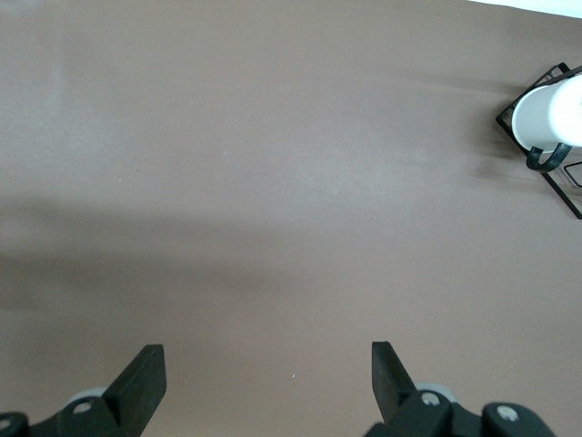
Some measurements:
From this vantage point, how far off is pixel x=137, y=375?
Around 12.3cm.
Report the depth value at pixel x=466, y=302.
Around 59.5cm.
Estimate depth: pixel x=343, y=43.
Around 57.0cm.
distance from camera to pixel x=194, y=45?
Around 57.6cm.
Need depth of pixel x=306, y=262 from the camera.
Around 59.6cm.
